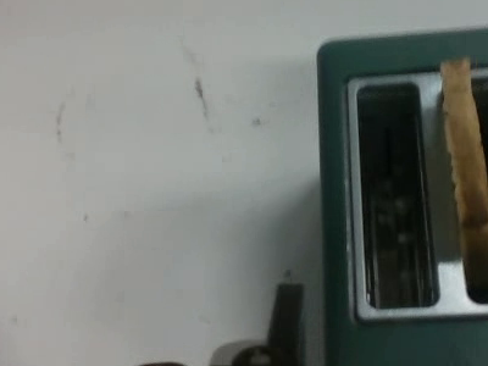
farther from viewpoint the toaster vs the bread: The toaster
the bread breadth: 0.016 m
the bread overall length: 0.114 m
